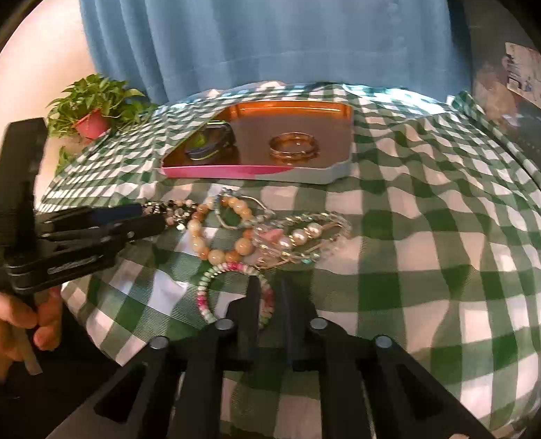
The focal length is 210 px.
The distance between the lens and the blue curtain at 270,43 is 0.443 m.
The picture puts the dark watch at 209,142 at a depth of 0.268 m.
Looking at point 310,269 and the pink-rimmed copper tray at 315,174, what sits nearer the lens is point 310,269.
